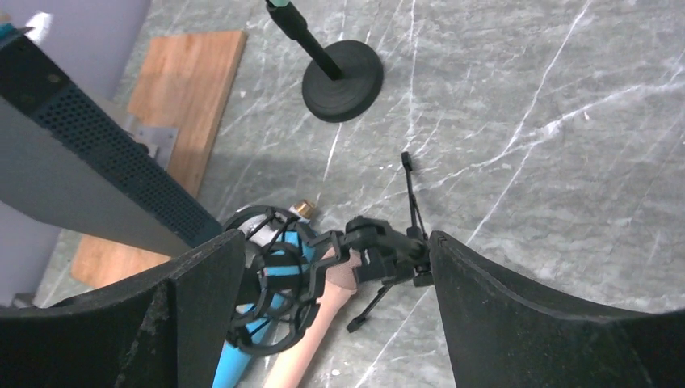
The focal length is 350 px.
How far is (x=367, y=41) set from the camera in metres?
0.45

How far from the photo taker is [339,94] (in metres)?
0.43

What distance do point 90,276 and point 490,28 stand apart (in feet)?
2.19

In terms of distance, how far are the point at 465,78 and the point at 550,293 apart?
350mm

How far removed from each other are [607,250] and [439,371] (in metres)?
0.18

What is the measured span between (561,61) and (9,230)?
2.845 feet

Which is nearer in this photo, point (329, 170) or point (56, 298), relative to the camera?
point (329, 170)

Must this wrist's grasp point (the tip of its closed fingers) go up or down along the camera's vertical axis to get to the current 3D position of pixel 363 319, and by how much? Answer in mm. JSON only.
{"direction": "down", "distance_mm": 113}

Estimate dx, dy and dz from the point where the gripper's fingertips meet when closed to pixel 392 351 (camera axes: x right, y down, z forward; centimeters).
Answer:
(5.0, 14.1, 20.1)

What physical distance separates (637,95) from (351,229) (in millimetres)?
305

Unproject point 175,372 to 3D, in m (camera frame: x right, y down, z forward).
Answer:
(-0.045, 0.047, 0.091)

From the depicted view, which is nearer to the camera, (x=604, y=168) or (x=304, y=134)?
(x=604, y=168)

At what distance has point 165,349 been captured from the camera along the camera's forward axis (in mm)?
86

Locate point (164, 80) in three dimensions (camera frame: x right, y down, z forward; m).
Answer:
(-0.312, -0.189, 0.589)

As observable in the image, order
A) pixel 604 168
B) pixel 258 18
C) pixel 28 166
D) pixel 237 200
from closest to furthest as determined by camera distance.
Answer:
1. pixel 604 168
2. pixel 28 166
3. pixel 237 200
4. pixel 258 18

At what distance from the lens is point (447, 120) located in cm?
38.4

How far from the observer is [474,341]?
0.09m

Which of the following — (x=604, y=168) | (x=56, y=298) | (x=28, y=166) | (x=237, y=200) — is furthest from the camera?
(x=56, y=298)

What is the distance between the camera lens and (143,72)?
62.0 cm

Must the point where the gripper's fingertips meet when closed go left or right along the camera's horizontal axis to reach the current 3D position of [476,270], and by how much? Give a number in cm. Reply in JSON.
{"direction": "right", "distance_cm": 4.1}

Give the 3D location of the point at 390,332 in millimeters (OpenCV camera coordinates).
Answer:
(42, 142, 356)

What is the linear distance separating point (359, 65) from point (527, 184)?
0.23 metres

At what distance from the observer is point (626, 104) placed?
318 millimetres

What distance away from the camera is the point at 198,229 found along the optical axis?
1.283ft

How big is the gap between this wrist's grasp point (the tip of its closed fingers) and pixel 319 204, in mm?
278

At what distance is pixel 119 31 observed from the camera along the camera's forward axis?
0.69 meters

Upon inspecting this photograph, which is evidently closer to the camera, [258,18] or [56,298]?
[258,18]
